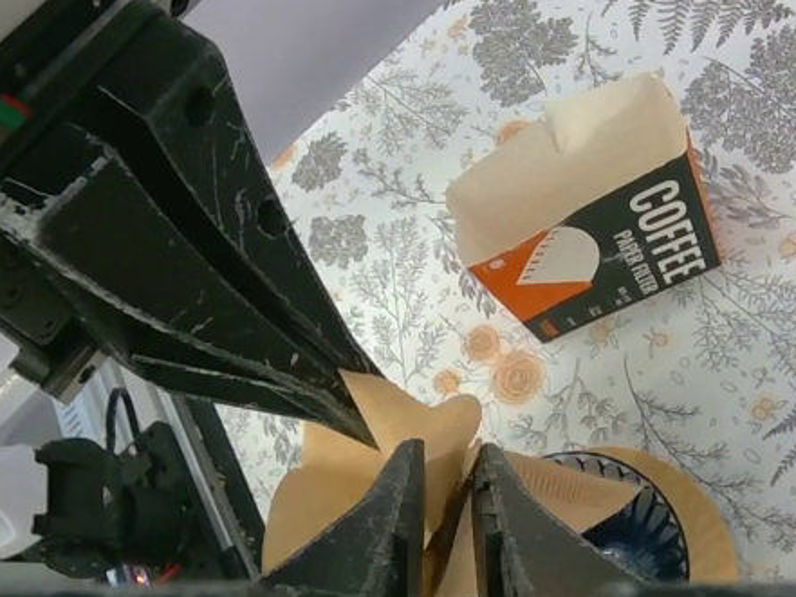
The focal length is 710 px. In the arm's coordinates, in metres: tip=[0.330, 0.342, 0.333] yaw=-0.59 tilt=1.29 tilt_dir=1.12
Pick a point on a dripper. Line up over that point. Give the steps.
Dripper: pixel (659, 518)
Going straight down, the gripper lands at: (453, 462)
Offset right in the picture: about 0.013 m
Offset up in the picture: about 0.016 m (as if seen from straight overhead; perspective puts the point's pixel below the landing spot)
Picture right, in the arm's axes = (cos(yaw), sin(yaw)) = (cos(-0.59), sin(-0.59)) = (0.831, -0.556)
Picture up, in the arm's axes = (-sin(yaw), cos(yaw)) = (0.556, 0.831)
Move = offset right * picture right + offset up * picture up = 0.013 * (0.831, -0.556) + 0.016 * (0.556, 0.831) = (0.020, 0.006) m
New position = tip + move = (0.330, 0.342) + (0.020, 0.006) = (0.350, 0.348) m
Length of the move = sqrt(0.020^2 + 0.006^2) = 0.021 m
Already lined up (within 0.02 m)? 0.021 >= 0.02, so no
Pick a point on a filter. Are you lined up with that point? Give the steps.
Filter: pixel (336, 484)
Going straight down, the gripper lands at: (453, 462)
Offset right in the picture: about -0.054 m
Offset up in the picture: about 0.007 m (as if seen from straight overhead; perspective puts the point's pixel below the landing spot)
Picture right, in the arm's axes = (cos(yaw), sin(yaw)) = (cos(-0.59), sin(-0.59)) = (0.831, -0.556)
Picture up, in the arm's axes = (-sin(yaw), cos(yaw)) = (0.556, 0.831)
Move = offset right * picture right + offset up * picture up = -0.054 * (0.831, -0.556) + 0.007 * (0.556, 0.831) = (-0.041, 0.036) m
New position = tip + move = (0.330, 0.342) + (-0.041, 0.036) = (0.289, 0.378) m
Length of the move = sqrt((-0.041)^2 + 0.036^2) = 0.055 m
Lined up (within 0.02 m)? 0.055 >= 0.02, so no
